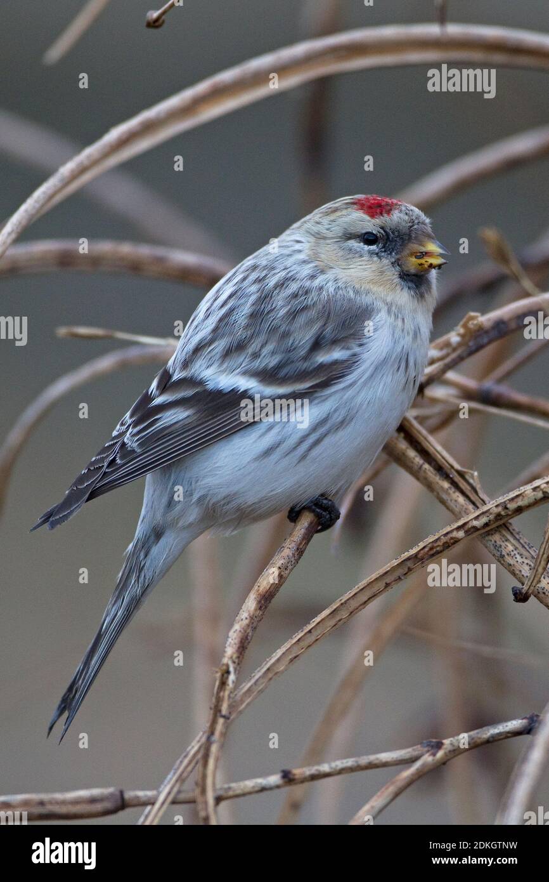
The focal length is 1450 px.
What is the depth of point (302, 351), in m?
0.319
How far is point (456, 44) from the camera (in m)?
0.310
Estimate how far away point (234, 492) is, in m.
0.317
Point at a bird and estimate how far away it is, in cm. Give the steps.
Position in the image: (271, 393)
Edges: (50, 728), (420, 212)
Span in the image = √((420 - 50)² + (728 - 212)²) = 635 px
True span ≈ 13.9 cm
Distance = focal length × true span / span in the image = 1450 × 13.9 / 635 = 31.7 cm
